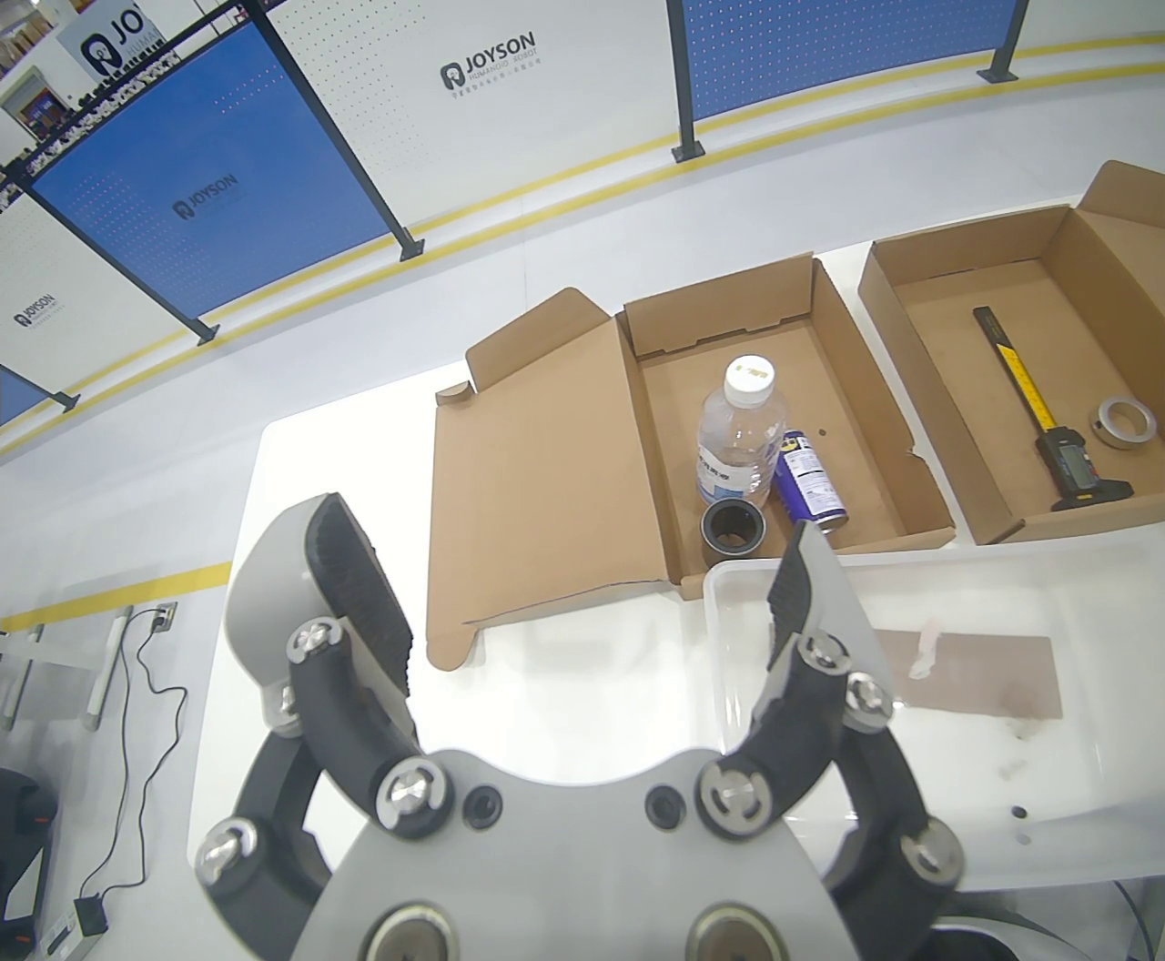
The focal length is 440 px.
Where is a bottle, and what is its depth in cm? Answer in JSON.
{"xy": [742, 425], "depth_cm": 29.6}
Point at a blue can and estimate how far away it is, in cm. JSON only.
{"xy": [806, 491], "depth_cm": 37.2}
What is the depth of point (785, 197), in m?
1.724
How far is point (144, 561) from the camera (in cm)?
187.3
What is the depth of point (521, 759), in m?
0.390
